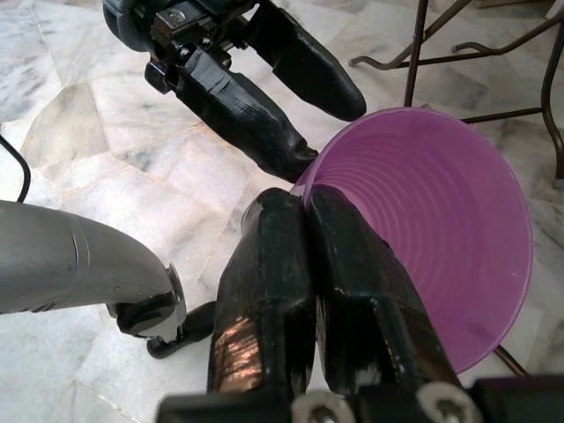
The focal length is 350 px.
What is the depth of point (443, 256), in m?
0.12
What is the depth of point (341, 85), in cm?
17.5
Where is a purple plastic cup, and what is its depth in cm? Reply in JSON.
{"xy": [426, 180], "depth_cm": 12.6}
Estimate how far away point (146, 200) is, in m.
0.96
